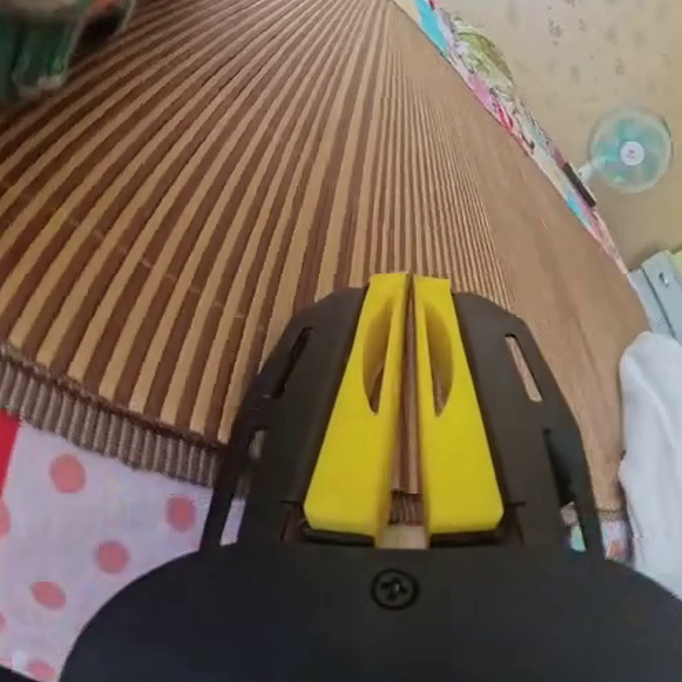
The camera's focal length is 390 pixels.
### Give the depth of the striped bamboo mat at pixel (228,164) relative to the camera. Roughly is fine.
8 inches.

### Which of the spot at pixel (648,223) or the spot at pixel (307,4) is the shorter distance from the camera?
The spot at pixel (307,4).

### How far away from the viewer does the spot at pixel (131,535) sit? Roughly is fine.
4 inches.

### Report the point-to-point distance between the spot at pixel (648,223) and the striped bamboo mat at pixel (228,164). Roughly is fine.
121 inches.

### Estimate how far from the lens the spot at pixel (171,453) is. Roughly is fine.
5 inches.

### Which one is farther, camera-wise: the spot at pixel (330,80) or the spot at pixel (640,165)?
The spot at pixel (640,165).

